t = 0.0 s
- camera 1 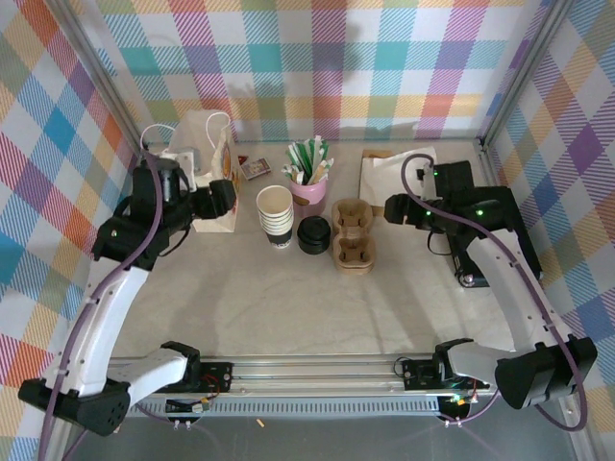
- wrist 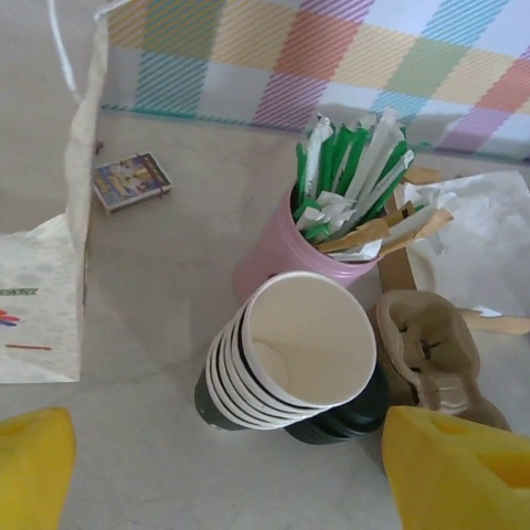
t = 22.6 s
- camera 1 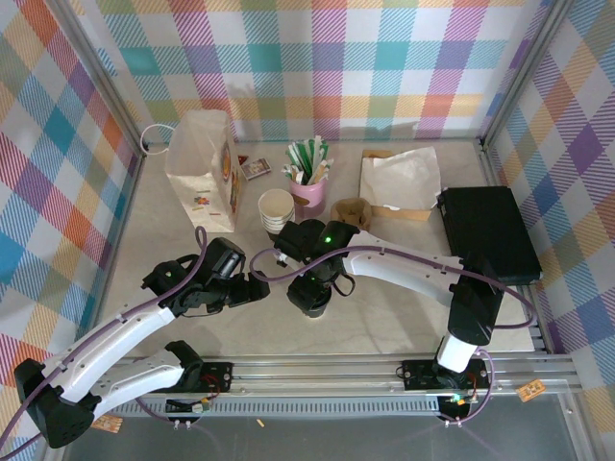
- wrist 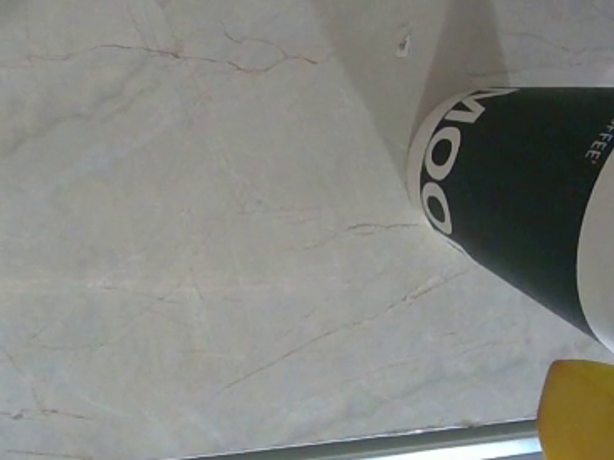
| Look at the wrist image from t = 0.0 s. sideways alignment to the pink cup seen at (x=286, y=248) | Right: 2.1 inches |
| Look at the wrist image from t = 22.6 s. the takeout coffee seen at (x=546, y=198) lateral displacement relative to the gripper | Right: 3.4 inches |
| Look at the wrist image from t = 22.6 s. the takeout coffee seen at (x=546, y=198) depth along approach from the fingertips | 3.6 inches |
